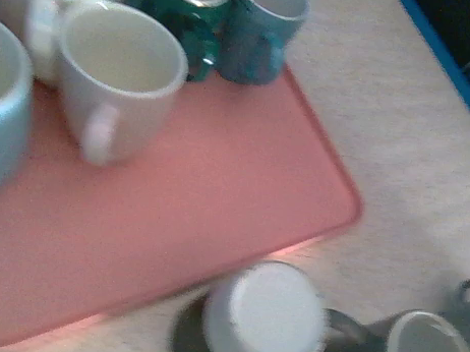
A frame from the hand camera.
Along the camera's left-right direction, which way would the handle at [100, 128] have to move to get closer to the light blue mug at [265, 18]: left or right?
Answer:
Right
To get the handle more centred, should the arm rotate the camera a bit right?
Answer:
No
Wiping the photo from its left edge toward its right edge, which gets reached sooner, the dark green mug at [192, 15] or the light blue mug at [265, 18]?
Answer:
The dark green mug
Adding atmospheric haze in post, where far objects fade toward gray, which of the handle or the light blue mug at [265, 18] would fade more toward gray?
Answer:
The light blue mug
A robot must reject the incorrect claim about distance to the camera. Which does it reject: the handle is nearer or the light blue mug at [265, 18] is nearer?
Answer:
The light blue mug is nearer
